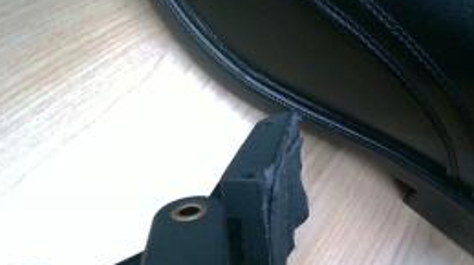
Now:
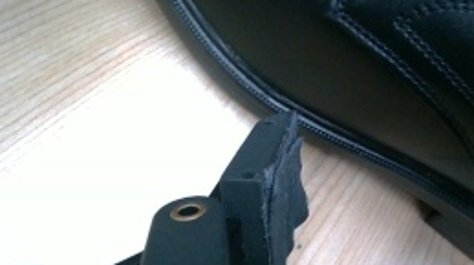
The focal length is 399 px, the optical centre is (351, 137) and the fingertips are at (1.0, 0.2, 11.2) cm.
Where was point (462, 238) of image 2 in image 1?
[439, 217]
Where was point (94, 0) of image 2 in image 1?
out of view
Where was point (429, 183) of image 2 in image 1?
[403, 159]
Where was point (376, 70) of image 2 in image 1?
[342, 42]
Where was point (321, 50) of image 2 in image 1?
[293, 25]
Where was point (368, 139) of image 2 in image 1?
[344, 116]
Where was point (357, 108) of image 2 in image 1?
[332, 84]
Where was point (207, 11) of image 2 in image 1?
out of view
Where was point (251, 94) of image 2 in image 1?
[229, 72]
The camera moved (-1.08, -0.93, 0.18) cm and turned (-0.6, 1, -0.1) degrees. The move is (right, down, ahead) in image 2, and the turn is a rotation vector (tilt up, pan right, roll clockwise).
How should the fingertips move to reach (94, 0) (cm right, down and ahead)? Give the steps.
Match in image 1: out of view, so can't triangulate
Depth by eye: about 14.6 cm
Right of the camera = (x - centre x) * depth / focal length = (94 - 351) * 14.6 / 399 = -9.4 cm
Down from the camera = (y - centre y) * depth / focal length = (0 - 137) * 14.6 / 399 = -5.0 cm
Offset = (right, down, depth) - fingertips = (-9.4, -5.0, 14.6) - (1.0, 0.2, 11.2) = (-10.4, -5.2, 3.4) cm
Would the fingertips close on that exact spot? no
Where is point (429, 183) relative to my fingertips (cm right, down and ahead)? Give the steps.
Match in image 1: (403, 159)
Lens distortion: small
Corrected for the turn = (403, 159) rotated by (0.6, -1, 0.1) degrees = (396, 155)
Shift in x = 396 - 429 = -33 px
Pixels from centre = 396 - 351 = 45 px
Depth = (focal length * move right - pixels from centre * move ahead) / shift = (399 * (-1.08) - 45 * 0.18) / (-33) = (-430.92 - 8.1) / (-33) = -439.02 / (-33) = 13.3 cm
Right of the camera = (x - centre x) * depth / focal length = (429 - 351) * 13.3 / 399 = 2.6 cm
Down from the camera = (y - centre y) * depth / focal length = (183 - 137) * 13.3 / 399 = 1.5 cm
Offset = (right, down, depth) - fingertips = (2.6, 1.5, 13.3) - (1.0, 0.2, 11.2) = (1.6, 1.3, 2.1) cm
Would the fingertips close on that exact spot? no
